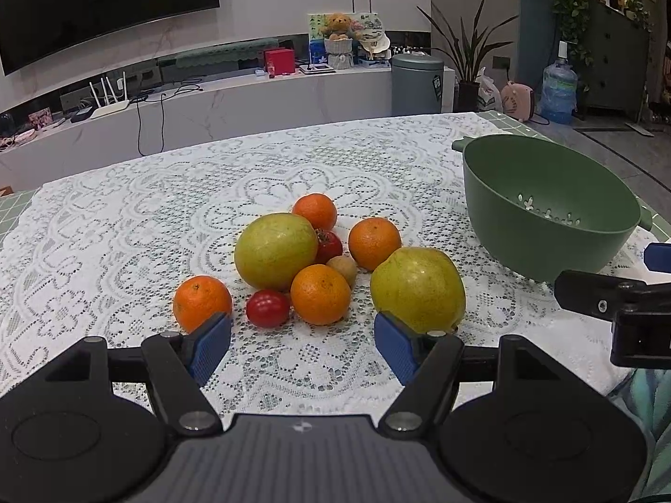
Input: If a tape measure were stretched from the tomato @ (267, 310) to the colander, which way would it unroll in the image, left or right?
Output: right
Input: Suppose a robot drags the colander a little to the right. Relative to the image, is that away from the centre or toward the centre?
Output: away from the centre
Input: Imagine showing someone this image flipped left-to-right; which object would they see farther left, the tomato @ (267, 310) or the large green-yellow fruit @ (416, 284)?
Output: the large green-yellow fruit
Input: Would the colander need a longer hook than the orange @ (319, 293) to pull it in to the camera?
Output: yes
